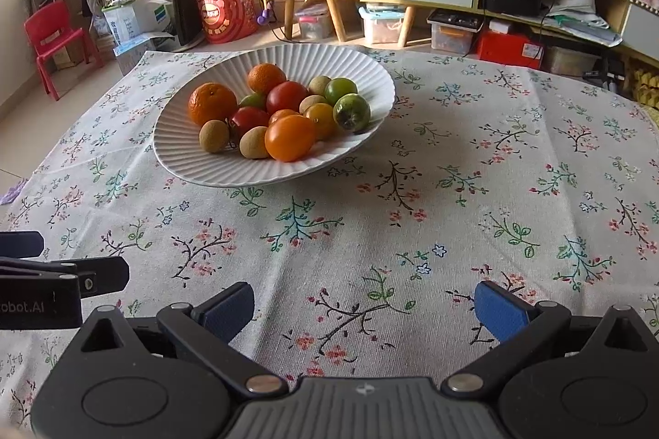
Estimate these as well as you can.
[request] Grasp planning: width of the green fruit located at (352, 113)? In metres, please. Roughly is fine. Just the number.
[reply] 0.03
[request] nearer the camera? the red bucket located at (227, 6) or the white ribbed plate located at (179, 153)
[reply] white ribbed plate
